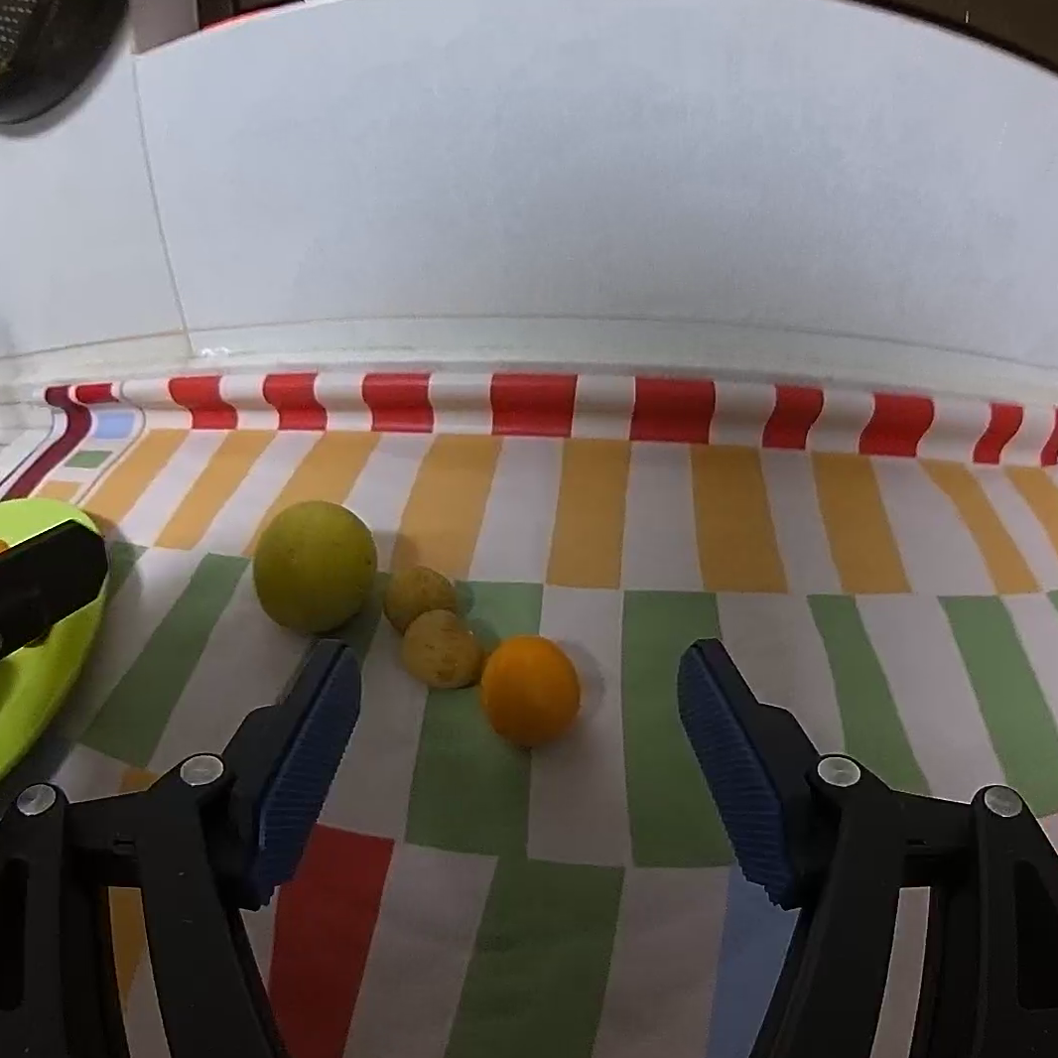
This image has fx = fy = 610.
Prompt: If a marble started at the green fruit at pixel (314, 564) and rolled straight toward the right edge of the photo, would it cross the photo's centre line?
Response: Yes

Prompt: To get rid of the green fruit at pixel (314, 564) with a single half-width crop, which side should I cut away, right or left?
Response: Left

